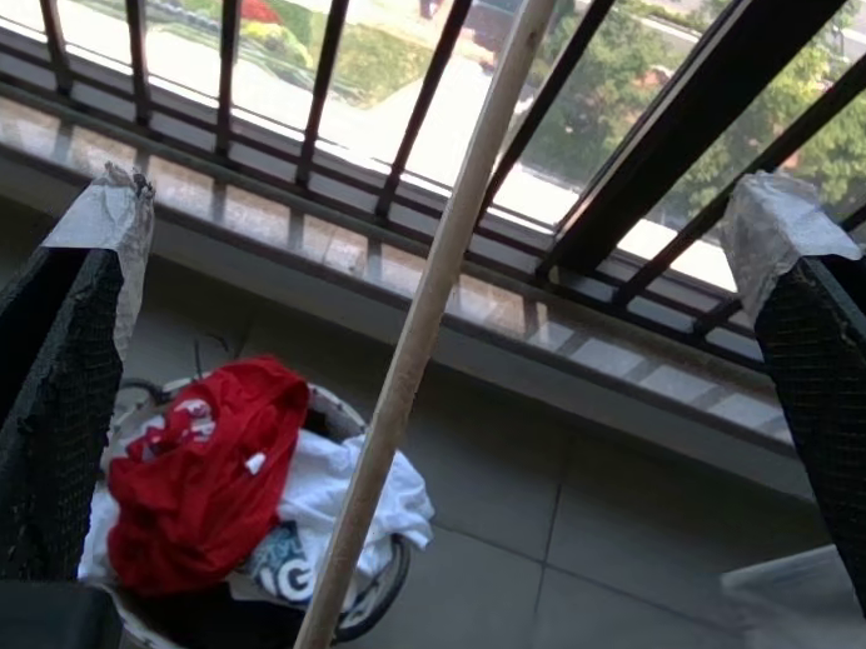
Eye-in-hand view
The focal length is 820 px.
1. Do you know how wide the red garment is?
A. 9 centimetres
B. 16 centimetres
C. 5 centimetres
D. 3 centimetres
B. 16 centimetres
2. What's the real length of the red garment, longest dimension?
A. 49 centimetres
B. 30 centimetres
B. 30 centimetres
